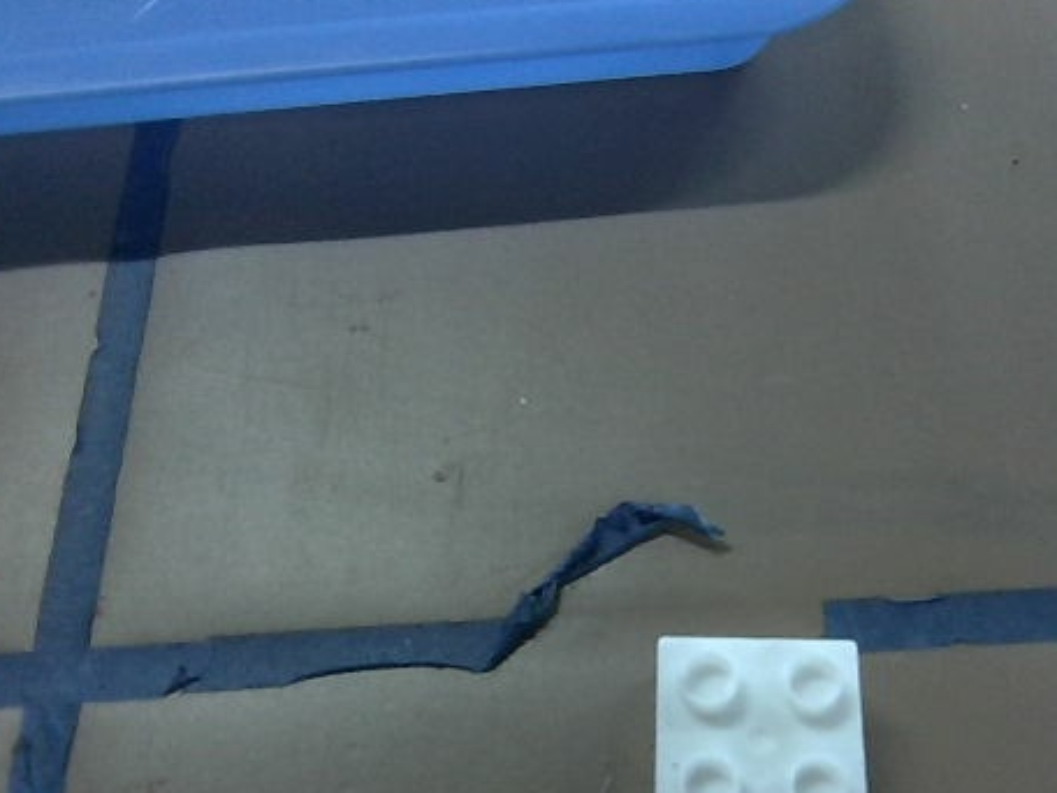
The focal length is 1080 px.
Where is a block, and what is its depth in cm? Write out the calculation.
Pixel: (761, 757)
Opposite edges: (657, 750), (863, 750)
Apparent size = 863 - 657 = 206 px
Actual size: about 3.1 cm
Depth = focal length * actual size / apparent size = 1080 * 3.1 / 206 = 16.3 cm
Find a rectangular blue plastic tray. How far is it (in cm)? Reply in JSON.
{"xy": [520, 17], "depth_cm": 21.2}
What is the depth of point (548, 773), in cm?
18.2
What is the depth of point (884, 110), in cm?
24.7
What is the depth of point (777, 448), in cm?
20.8
